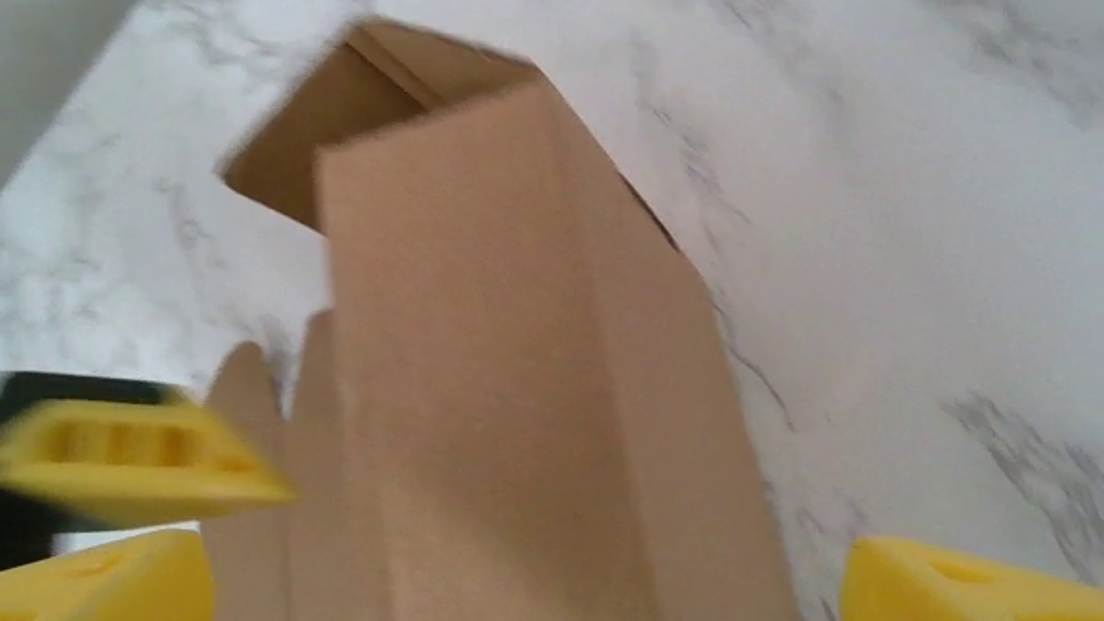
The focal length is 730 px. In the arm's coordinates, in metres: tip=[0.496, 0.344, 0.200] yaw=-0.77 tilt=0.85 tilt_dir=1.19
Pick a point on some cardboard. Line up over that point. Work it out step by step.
Cardboard: pixel (531, 535)
Where the gripper would land: (580, 564)
Offset right in the picture ≈ -0.008 m
Offset up in the picture ≈ 0.004 m
Picture right, in the arm's axes = (cos(yaw), sin(yaw)) = (cos(-0.77), sin(-0.77)) = (0.718, -0.696)
Picture up, in the arm's axes = (-sin(yaw), cos(yaw)) = (0.696, 0.718)
Move = offset right * picture right + offset up * picture up = -0.008 * (0.718, -0.696) + 0.004 * (0.696, 0.718) = (-0.003, 0.008) m
Target = tip + move = (0.496, 0.344) + (-0.003, 0.008) = (0.493, 0.352) m
Distance to move = sqrt((-0.003)^2 + 0.008^2) = 0.009 m
Already lined up (within 0.02 m)? 0.009 < 0.02, so yes
